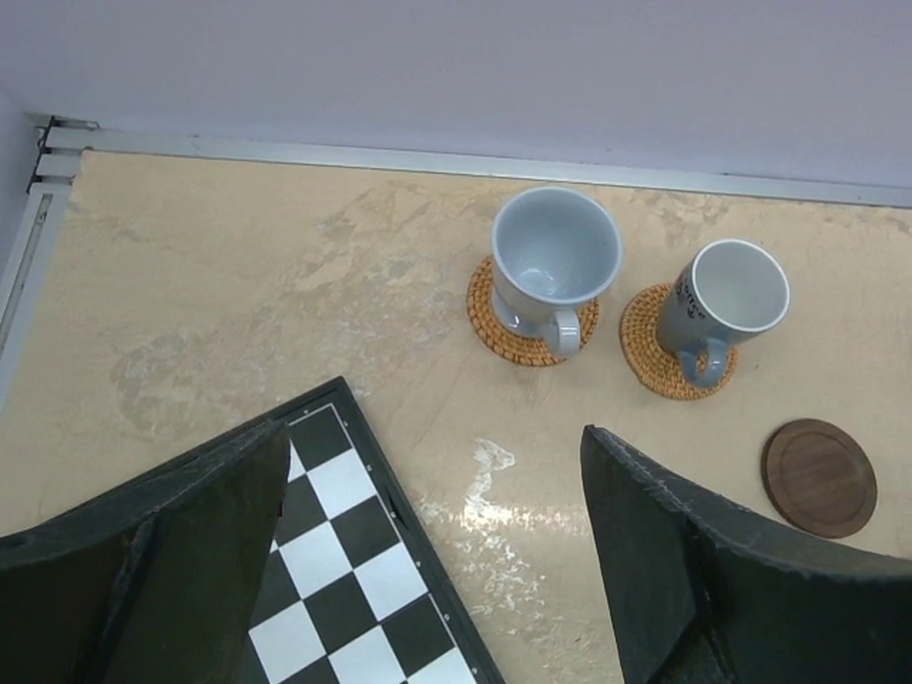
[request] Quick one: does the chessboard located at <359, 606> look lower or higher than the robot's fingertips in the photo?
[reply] Lower
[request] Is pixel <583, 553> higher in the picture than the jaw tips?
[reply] No
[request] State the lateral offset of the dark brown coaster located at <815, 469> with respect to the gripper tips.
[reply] Right: 278 millimetres
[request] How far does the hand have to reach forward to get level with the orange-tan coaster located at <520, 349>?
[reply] Roughly 208 millimetres
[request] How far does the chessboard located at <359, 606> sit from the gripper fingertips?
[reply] Roughly 252 millimetres
